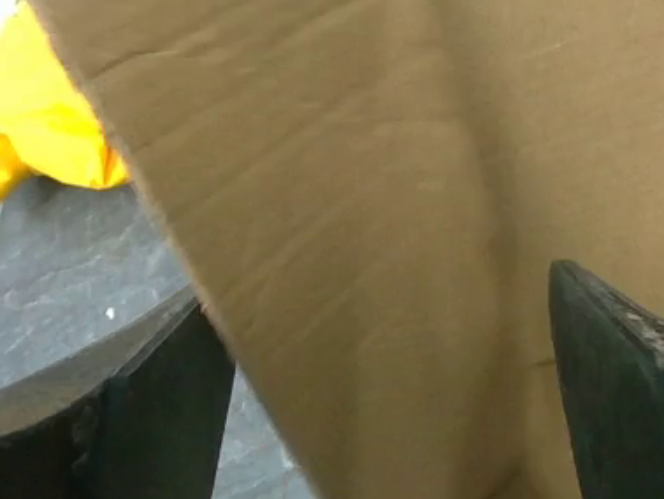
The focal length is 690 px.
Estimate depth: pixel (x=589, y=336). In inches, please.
Around 4.5 in.
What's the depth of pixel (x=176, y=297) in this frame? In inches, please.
I'd say 5.0 in.
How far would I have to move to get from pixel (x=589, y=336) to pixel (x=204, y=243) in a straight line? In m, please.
Straight line: 0.065 m.
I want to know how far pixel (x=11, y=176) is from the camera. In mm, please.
Estimated at 571 mm.
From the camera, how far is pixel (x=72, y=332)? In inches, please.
About 21.3 in from the camera.
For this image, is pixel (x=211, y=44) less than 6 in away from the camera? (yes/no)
yes
